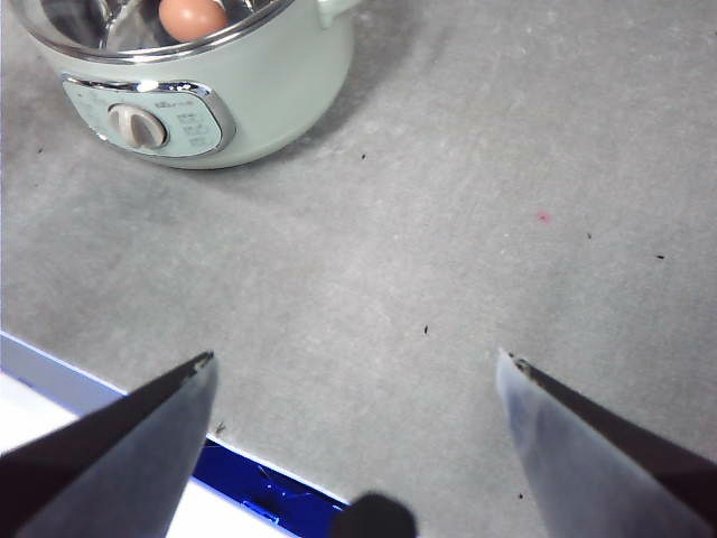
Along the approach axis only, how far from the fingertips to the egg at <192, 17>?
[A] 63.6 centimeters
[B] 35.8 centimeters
[B] 35.8 centimeters
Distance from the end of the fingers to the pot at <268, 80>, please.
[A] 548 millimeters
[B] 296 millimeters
[B] 296 millimeters
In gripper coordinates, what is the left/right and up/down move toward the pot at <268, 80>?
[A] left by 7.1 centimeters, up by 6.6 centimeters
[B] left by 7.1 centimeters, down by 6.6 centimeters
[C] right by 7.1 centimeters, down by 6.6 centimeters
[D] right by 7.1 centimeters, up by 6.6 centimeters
[A] left by 7.1 centimeters, up by 6.6 centimeters
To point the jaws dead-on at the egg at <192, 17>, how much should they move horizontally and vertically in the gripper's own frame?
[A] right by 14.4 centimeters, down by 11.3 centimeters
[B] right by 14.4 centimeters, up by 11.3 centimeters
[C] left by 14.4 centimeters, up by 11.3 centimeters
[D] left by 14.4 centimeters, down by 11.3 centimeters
[C] left by 14.4 centimeters, up by 11.3 centimeters
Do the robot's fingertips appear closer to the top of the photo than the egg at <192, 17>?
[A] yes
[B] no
[B] no
